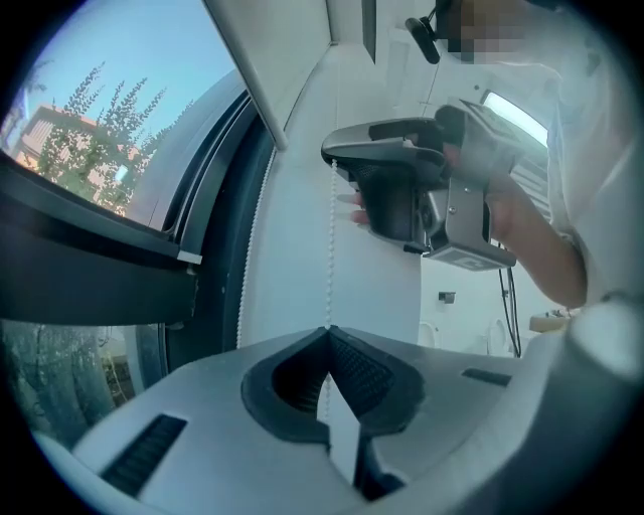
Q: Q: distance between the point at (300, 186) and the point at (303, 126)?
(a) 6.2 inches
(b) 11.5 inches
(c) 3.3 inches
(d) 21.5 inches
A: a
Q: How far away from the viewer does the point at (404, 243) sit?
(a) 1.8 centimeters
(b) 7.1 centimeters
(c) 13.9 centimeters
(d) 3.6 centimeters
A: c
